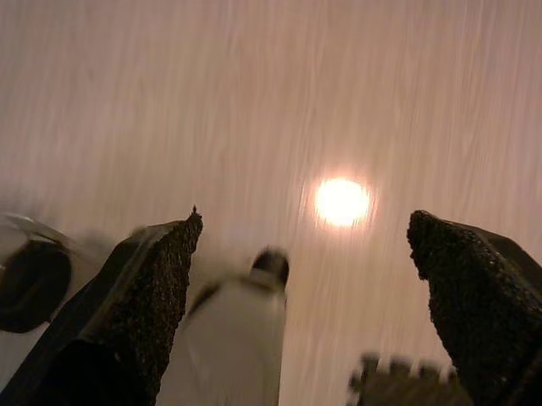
Tell me the distance from the viewpoint to pixel (216, 112). Measure in mm. -> 637mm from the camera.
Tell me the distance from the viewpoint to pixel (482, 205). Measure in mm. -> It's 588mm away.
Identify the one closer to the camera: pixel (398, 178) or pixel (457, 323). -> Pixel (457, 323).
How long would a straight line from pixel (482, 205) to pixel (457, 323) be in mm? -> Around 600mm.
Pixel (347, 75): more than 1400mm from the lens or not? Return a boolean. -> False
How far from the camera would you say pixel (325, 179) is in mm? -> Roughly 612mm.
From where this photo was taken, how far away is pixel (489, 134) in mm? -> About 602mm.
